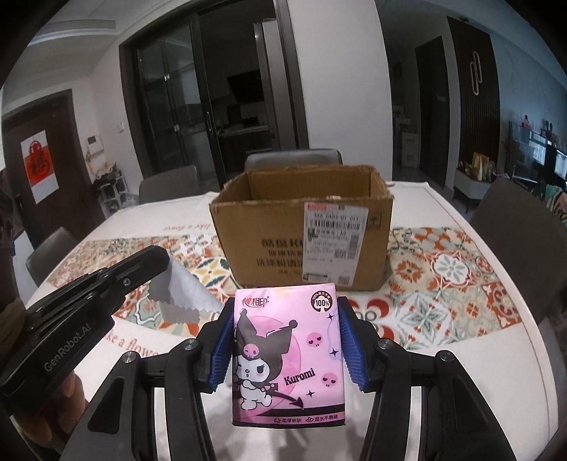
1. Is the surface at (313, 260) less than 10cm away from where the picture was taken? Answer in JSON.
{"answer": false}
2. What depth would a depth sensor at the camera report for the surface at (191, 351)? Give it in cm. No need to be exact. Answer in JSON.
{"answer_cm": 7}
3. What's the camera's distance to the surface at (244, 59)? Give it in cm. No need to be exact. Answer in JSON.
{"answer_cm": 250}
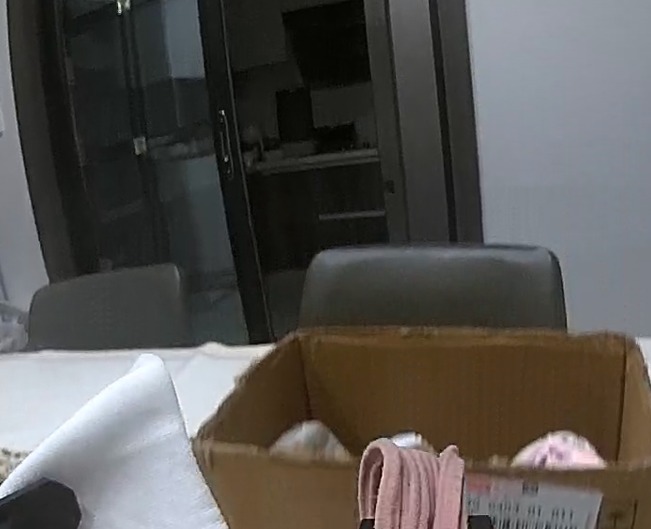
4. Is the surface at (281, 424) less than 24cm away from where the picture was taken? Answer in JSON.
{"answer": false}
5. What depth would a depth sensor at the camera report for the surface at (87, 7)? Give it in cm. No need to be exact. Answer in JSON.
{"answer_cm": 180}
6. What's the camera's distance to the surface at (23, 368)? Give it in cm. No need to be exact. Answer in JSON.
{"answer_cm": 92}
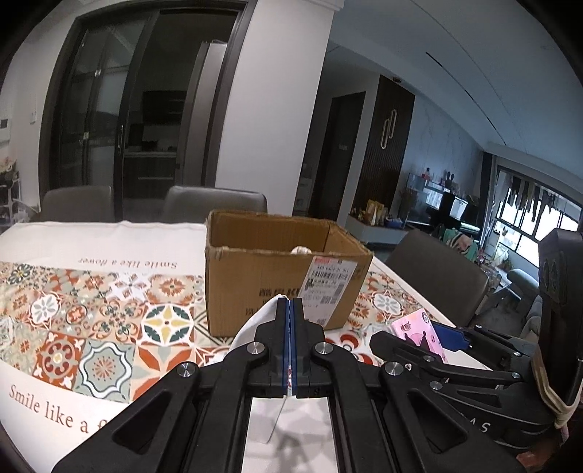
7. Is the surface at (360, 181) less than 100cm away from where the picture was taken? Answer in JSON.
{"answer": false}
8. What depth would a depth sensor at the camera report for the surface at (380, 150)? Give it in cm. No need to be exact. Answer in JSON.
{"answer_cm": 245}
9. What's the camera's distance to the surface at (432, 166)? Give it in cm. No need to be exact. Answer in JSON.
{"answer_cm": 283}
